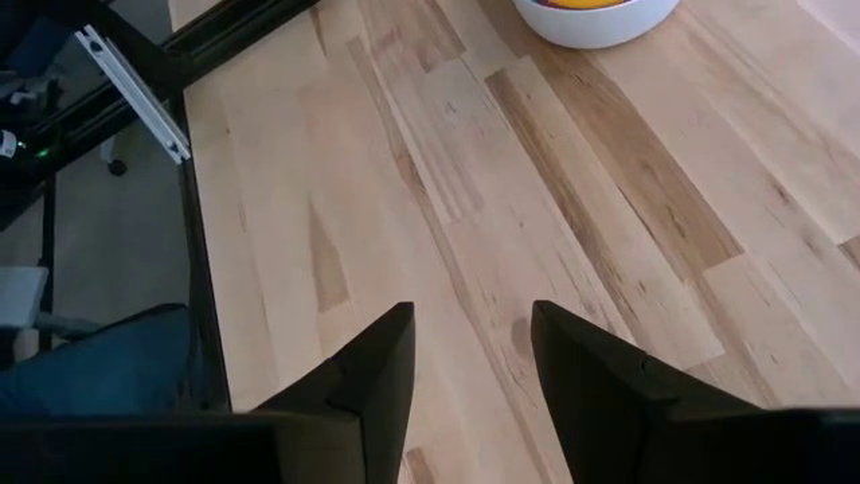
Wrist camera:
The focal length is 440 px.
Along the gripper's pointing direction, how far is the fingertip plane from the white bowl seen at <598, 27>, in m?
0.268 meters

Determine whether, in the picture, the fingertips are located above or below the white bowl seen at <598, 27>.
below

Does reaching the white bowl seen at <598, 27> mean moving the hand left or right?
right

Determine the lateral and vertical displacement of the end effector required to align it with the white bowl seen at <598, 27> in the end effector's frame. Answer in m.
right by 0.108 meters, up by 0.095 meters

